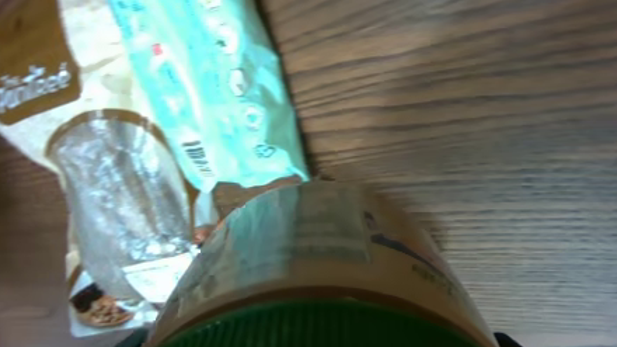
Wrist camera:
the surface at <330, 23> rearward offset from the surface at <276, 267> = 12.9 centimetres
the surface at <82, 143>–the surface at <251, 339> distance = 23.4 centimetres
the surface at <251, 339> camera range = 5.9 centimetres
